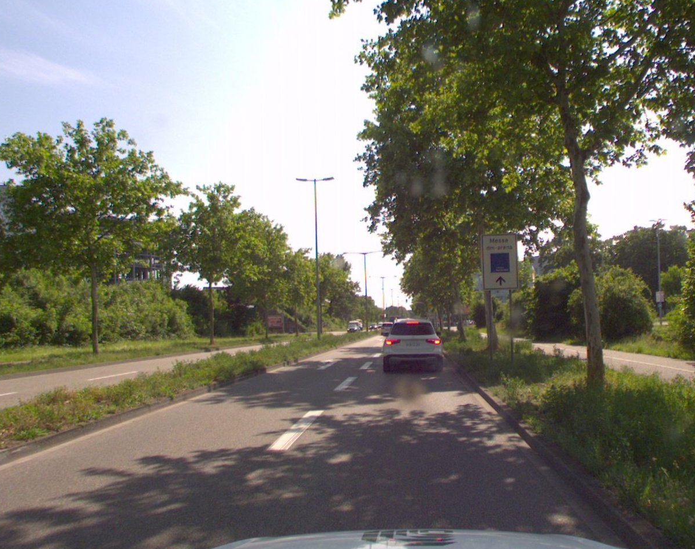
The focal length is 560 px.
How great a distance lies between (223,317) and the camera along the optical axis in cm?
7766

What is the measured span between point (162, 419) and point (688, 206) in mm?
17150

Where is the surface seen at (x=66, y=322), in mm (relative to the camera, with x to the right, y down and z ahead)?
(-20091, 3608, 42608)

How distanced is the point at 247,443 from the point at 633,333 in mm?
26021

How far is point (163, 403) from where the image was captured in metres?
10.6

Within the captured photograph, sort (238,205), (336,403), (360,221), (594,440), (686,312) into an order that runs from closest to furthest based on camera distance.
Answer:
(594,440)
(336,403)
(686,312)
(360,221)
(238,205)

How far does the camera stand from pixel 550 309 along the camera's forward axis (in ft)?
128

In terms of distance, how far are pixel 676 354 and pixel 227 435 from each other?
1703cm

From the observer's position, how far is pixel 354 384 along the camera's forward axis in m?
13.9

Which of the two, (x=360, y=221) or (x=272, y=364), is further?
(x=360, y=221)

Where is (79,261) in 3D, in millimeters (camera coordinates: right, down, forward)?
(-11868, -483, 26568)

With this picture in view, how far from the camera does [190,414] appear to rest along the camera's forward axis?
984cm

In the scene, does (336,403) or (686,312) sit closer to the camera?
(336,403)

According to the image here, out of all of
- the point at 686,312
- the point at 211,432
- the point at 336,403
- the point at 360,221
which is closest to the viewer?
the point at 211,432

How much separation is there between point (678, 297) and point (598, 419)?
1593cm

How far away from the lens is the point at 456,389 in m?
12.1

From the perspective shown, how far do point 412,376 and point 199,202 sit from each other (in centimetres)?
3073

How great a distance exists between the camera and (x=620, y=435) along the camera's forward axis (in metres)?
4.65

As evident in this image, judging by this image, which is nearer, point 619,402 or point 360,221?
point 619,402

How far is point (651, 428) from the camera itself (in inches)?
194

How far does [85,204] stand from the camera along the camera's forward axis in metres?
24.3

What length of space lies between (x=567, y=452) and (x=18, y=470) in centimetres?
574

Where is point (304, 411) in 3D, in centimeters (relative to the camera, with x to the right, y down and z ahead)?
(-70, 237, 968)
